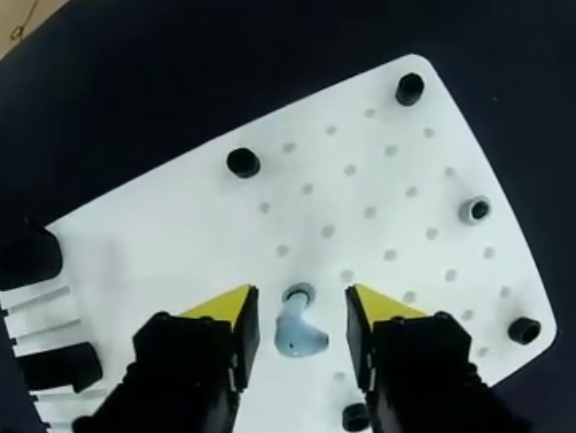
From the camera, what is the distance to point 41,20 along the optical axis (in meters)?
1.241

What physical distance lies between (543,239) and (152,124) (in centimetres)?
20.6

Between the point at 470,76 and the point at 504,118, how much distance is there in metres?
0.028

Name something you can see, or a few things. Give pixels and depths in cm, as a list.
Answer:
- board (369, 169): 14.0 cm
- pale blue earbud (296, 330): 10.7 cm

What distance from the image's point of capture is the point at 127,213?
0.156 m

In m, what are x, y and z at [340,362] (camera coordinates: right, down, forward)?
(0.021, 0.062, 0.133)

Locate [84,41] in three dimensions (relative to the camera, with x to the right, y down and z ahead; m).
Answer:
(-0.149, -0.117, 0.187)

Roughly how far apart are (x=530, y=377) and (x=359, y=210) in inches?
4.87

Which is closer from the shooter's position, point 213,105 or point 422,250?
point 422,250

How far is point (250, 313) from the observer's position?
10.3 centimetres

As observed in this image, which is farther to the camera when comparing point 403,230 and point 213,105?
point 213,105

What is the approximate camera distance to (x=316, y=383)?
0.134 meters

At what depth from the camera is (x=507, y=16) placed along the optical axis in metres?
0.142

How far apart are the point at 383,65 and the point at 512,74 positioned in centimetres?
7.4

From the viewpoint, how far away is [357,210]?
13.9 cm

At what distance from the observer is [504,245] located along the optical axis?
0.128 meters

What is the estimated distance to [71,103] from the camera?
0.180 meters
